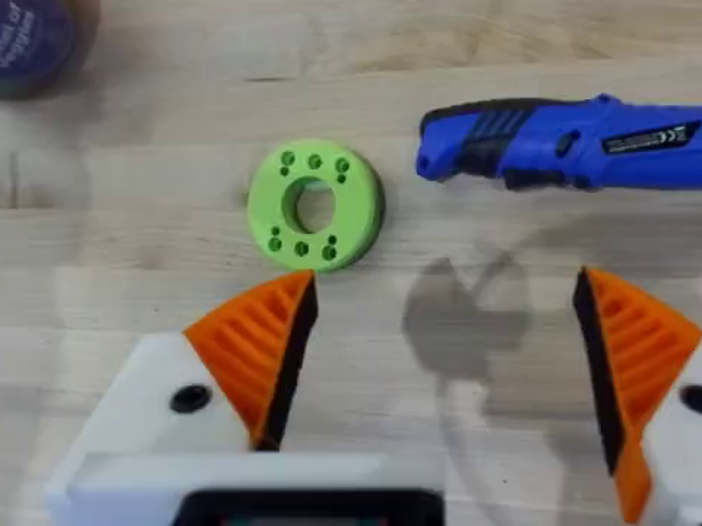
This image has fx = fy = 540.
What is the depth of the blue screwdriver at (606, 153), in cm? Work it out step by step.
True size ≈ 5.0 cm
Endpoints: (606, 95), (606, 186)
Size in pixels = 186 − 95 = 91 px
Depth = focal length × true size / size in pixels = 540 × 5.0 / 91 = 29.7 cm
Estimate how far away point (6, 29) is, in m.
0.356
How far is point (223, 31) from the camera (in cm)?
38.9
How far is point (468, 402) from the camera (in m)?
0.346
